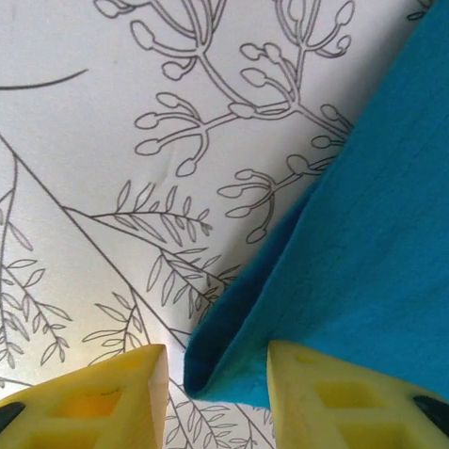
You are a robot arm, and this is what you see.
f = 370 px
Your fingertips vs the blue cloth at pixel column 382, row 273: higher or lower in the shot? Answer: Lower
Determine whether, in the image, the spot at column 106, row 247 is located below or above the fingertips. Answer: Above
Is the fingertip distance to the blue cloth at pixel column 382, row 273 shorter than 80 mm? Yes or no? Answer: Yes
